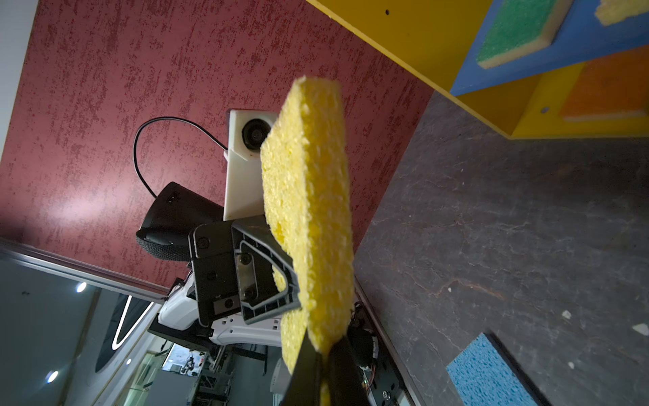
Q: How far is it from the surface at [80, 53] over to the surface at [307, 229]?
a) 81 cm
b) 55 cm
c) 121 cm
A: a)
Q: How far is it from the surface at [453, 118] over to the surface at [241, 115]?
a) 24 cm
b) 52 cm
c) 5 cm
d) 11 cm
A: b)
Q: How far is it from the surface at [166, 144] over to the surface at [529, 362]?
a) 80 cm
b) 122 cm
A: a)
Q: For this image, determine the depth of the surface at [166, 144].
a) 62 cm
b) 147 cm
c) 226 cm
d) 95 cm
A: a)
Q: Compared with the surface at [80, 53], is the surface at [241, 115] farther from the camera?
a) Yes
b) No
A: b)
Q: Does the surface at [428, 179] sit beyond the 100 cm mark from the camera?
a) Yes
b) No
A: b)
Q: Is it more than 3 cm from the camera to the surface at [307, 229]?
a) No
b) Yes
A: b)
